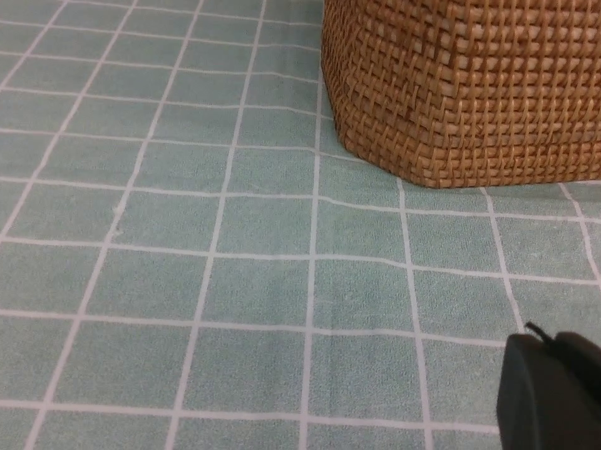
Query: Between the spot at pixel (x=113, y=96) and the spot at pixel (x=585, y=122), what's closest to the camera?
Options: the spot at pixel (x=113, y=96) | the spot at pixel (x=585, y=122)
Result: the spot at pixel (x=585, y=122)
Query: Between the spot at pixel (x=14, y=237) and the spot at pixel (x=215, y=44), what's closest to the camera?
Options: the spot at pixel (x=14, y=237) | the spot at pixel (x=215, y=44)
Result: the spot at pixel (x=14, y=237)
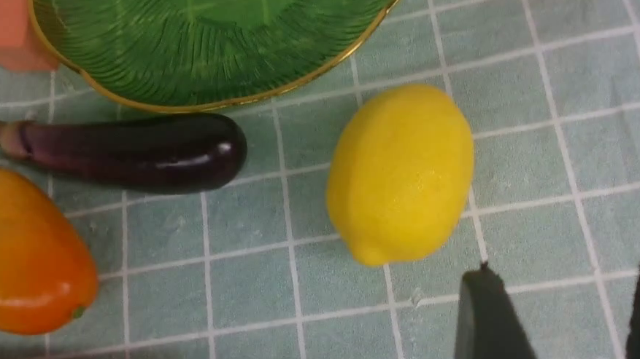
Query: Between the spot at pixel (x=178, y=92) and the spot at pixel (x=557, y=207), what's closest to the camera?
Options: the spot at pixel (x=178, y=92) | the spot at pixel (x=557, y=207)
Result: the spot at pixel (x=557, y=207)
